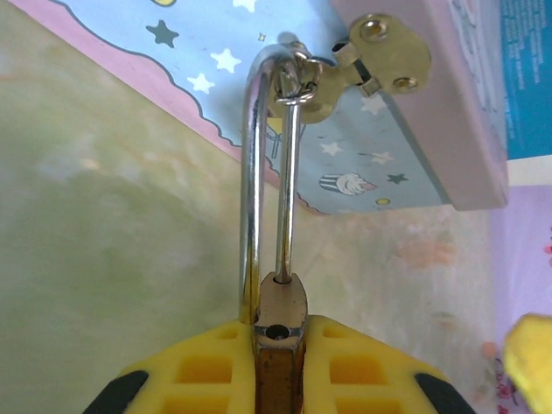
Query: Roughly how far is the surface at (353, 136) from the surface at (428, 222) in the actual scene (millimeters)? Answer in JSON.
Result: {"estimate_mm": 238}
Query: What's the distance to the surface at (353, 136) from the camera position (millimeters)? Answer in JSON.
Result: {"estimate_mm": 93}
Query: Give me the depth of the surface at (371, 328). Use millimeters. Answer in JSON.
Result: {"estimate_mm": 195}
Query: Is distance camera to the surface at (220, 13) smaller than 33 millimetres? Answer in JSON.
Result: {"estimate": false}
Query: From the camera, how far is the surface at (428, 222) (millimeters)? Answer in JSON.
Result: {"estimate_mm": 301}
